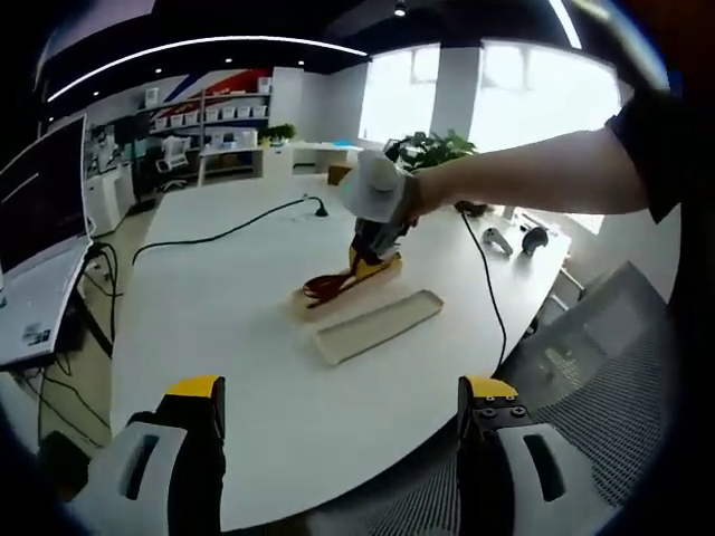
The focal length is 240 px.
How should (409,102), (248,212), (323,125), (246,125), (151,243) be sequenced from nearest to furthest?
(151,243)
(248,212)
(409,102)
(246,125)
(323,125)

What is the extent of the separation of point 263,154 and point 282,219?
270.5cm

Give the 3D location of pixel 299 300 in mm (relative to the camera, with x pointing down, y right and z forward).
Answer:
(47, -77, 361)

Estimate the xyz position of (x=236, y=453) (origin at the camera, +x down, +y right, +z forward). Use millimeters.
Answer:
(188, -116, 166)

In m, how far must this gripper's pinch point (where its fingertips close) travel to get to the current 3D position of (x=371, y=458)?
0.16

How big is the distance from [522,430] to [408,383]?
0.24 m

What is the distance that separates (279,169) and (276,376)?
3.18 m

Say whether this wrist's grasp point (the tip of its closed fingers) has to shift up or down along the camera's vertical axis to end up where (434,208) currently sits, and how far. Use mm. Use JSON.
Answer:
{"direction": "up", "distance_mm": 127}

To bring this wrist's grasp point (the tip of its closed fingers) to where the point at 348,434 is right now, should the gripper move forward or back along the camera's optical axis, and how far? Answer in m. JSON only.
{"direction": "forward", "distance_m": 0.085}

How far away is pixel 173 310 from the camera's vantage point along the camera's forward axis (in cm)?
30.9

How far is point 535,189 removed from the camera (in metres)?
0.19

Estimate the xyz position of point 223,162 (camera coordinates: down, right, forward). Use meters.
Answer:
(-2.376, -2.760, 4.275)

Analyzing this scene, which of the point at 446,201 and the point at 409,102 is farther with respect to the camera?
the point at 409,102

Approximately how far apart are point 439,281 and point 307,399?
0.36 m

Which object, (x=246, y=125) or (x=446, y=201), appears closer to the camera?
(x=446, y=201)

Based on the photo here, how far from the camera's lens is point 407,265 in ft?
1.69

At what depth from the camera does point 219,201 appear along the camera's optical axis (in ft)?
2.46

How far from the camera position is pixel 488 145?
6.931ft

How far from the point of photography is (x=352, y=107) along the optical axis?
4.13m

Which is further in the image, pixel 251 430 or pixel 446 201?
pixel 446 201

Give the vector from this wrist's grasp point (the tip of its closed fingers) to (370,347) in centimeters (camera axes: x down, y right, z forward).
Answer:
(5.7, 3.1, 19.2)

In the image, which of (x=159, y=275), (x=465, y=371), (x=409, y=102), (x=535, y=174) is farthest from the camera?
(x=409, y=102)

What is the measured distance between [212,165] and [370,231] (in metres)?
5.40

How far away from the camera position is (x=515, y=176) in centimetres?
19.6

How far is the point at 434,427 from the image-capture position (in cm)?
21.9

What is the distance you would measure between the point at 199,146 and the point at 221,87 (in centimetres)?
158.4

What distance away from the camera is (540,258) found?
2.275 feet
